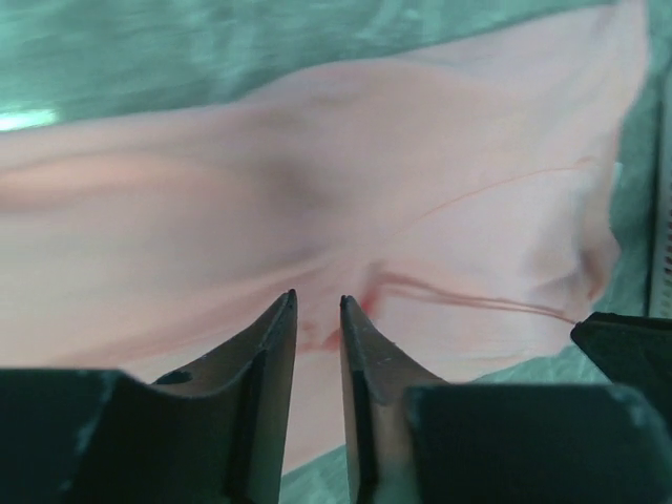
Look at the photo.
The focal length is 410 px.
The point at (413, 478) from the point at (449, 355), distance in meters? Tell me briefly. Just about 0.268 m.
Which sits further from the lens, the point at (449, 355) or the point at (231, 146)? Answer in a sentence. I'd go with the point at (449, 355).
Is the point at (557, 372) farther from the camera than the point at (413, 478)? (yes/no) yes
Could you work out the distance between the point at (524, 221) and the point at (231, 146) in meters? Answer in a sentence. I'd say 0.202 m.
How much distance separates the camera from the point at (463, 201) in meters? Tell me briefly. Approximately 0.252 m.
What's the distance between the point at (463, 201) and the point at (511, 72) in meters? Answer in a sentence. My estimate is 0.080 m.
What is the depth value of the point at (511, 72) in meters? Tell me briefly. 0.243 m, roughly.
